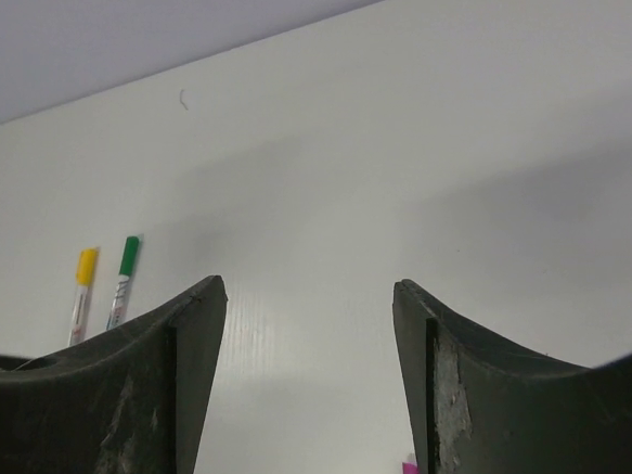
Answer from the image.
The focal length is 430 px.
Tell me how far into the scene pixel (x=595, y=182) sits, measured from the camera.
That's 0.309m.
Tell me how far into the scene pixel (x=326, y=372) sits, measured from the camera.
That's 0.330m.
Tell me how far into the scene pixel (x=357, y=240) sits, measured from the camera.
That's 0.361m.
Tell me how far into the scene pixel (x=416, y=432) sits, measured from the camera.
That's 0.113m.
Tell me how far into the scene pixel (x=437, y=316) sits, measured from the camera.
That's 0.103m.
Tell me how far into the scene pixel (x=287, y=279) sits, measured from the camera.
That's 0.370m.
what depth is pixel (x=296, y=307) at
Somewhere near 0.358m.
